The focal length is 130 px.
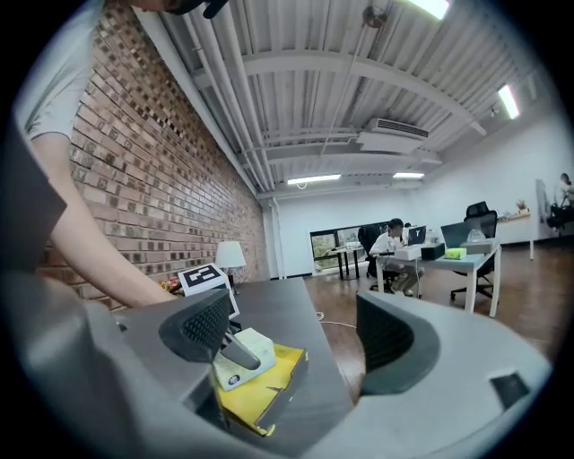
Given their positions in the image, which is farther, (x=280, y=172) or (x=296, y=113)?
(x=280, y=172)

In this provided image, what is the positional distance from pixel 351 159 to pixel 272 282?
3.26 m

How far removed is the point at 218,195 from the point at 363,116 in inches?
100.73

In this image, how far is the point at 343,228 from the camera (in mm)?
4204

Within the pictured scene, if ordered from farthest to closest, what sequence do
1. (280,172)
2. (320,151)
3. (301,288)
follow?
(280,172)
(320,151)
(301,288)

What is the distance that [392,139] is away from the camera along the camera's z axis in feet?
6.01

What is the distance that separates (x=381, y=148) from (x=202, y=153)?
298.3 cm

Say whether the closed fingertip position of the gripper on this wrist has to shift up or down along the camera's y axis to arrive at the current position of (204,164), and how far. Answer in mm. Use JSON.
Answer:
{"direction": "up", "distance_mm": 675}

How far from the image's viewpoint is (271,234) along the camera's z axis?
4088 mm

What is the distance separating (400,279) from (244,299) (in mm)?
1967

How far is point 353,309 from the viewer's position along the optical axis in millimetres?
1655

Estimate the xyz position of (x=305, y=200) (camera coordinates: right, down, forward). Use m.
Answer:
(0.516, -0.861, 4.224)

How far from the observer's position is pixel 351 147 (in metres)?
2.33

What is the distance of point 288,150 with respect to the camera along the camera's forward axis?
2.36 meters

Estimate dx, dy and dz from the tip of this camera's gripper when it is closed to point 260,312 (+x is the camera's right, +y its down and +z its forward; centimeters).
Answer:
(-12.4, 33.6, 44.3)

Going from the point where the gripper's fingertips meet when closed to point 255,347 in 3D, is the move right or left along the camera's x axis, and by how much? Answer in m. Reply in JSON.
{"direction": "left", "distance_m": 0.062}

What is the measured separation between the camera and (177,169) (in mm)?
767

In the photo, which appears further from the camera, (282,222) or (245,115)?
(282,222)

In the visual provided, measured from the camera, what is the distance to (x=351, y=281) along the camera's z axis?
116.21 inches

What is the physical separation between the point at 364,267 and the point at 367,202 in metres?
2.21

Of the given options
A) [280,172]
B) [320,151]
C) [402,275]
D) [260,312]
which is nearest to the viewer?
[260,312]

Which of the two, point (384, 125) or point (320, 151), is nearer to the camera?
point (384, 125)

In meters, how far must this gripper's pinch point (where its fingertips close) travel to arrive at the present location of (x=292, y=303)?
0.61

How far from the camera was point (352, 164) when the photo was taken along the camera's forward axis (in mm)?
3164

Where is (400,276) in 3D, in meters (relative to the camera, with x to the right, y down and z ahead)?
(1.530, 0.679, 1.486)

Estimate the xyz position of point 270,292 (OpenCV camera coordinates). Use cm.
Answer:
(-12.3, 43.0, 83.0)

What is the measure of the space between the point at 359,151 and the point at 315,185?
4.899 feet
